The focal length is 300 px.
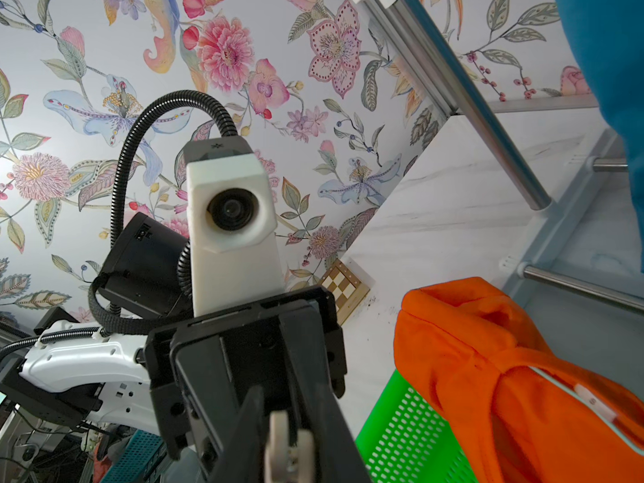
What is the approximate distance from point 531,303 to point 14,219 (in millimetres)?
906

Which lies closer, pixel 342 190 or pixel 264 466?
pixel 264 466

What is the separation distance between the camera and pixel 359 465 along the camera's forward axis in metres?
0.068

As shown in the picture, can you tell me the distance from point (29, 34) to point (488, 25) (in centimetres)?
82.4

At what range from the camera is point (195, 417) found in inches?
4.57

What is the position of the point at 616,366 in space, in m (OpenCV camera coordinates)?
(0.286, 0.114, 0.338)

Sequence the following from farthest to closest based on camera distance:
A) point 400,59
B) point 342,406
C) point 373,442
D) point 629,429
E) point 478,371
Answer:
point 400,59, point 342,406, point 373,442, point 478,371, point 629,429

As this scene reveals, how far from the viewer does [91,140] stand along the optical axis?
21.96 inches

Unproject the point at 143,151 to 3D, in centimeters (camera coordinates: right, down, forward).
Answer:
(-38.4, -18.0, 60.0)

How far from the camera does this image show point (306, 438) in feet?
0.256

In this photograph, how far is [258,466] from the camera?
6.9cm

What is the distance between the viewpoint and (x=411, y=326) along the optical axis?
377 millimetres

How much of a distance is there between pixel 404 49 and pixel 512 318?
623 millimetres

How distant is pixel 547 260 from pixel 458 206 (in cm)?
19.6

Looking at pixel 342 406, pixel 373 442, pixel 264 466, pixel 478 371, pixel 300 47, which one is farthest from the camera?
pixel 300 47

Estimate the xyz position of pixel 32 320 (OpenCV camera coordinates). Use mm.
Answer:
(-655, 167, 613)

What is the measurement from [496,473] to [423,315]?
5.52 inches

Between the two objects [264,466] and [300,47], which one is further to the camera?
[300,47]

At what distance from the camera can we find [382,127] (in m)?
0.784

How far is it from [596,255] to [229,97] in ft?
2.141

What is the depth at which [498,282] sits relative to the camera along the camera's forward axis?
16.38 inches

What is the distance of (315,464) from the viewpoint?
2.92 inches

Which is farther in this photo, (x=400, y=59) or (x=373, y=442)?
(x=400, y=59)
